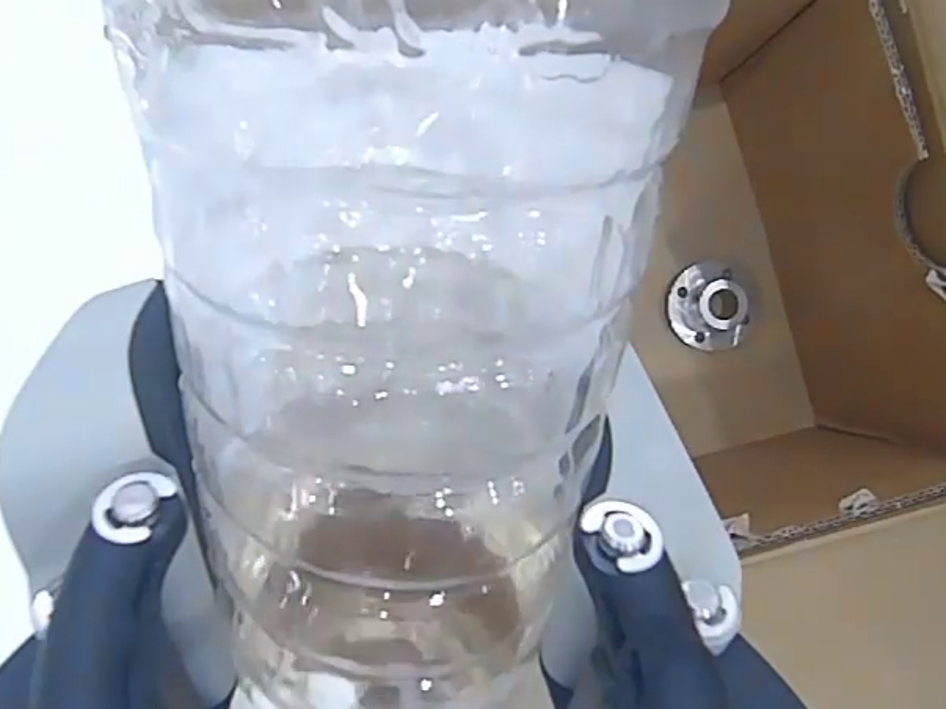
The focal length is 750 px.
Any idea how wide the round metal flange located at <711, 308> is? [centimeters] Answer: 5.8
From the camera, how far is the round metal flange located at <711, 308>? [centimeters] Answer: 47.2
